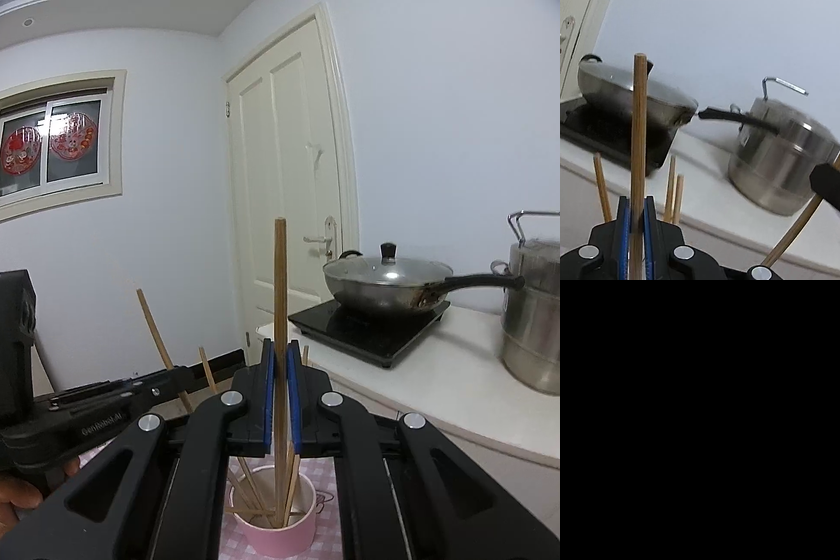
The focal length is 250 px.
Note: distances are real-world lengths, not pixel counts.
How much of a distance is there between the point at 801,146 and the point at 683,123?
0.278 meters

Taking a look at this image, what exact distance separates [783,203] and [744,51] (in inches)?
20.07

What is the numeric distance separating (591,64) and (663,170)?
30.8cm

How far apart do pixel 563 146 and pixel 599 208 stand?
140mm

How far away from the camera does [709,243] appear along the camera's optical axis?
44.4 cm

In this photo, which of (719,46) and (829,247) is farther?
(719,46)

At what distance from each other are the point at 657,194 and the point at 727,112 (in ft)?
0.716

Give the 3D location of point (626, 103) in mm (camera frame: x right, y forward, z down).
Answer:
(-147, 489, -74)

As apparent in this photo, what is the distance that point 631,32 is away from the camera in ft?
2.635

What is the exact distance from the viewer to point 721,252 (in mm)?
449

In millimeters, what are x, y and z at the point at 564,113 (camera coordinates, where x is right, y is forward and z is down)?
(-286, 479, -60)

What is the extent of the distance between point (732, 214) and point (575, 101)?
1.521ft

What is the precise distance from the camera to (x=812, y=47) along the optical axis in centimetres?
81.1

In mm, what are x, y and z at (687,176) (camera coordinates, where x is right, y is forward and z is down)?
(-27, 574, 83)

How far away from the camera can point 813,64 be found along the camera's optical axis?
829mm

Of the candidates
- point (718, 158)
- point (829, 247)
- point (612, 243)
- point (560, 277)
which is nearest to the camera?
point (560, 277)

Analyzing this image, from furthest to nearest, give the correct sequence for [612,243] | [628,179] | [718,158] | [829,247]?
[718,158], [829,247], [628,179], [612,243]

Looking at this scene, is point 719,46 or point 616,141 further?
point 719,46

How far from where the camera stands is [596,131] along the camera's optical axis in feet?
1.571

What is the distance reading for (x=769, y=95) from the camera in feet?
2.822

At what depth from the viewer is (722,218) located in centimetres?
47.3

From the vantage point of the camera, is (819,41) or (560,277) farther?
(819,41)

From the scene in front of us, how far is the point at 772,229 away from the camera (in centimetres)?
52.0
